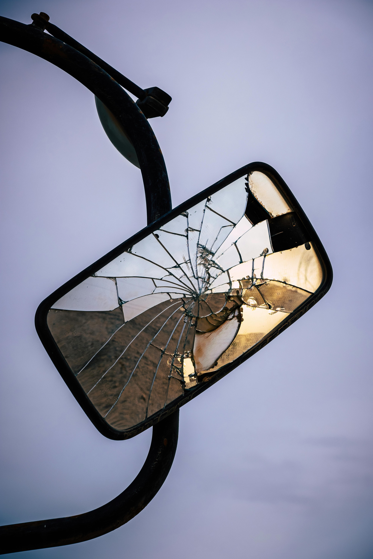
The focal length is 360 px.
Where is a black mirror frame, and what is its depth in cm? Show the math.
Location: (138, 238)
Endpoints: (66, 383), (303, 213)
Size in pixels = sqrt((303 - 66)**2 + (383 - 213)**2) = 292 px
Physical size ~ 28.9 cm
Depth = focal length * physical size / size in pixels = 360 * 28.9 / 292 = 35.6 cm
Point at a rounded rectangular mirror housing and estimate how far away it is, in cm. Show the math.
Location: (185, 301)
Endpoints: (69, 386), (303, 214)
Size in pixels = sqrt((303 - 69)**2 + (386 - 214)**2) = 290 px
Physical size ~ 30.2 cm
Depth = focal length * physical size / size in pixels = 360 * 30.2 / 290 = 37.5 cm
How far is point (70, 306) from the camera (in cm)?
33.2
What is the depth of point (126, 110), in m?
0.498
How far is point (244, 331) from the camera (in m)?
0.379
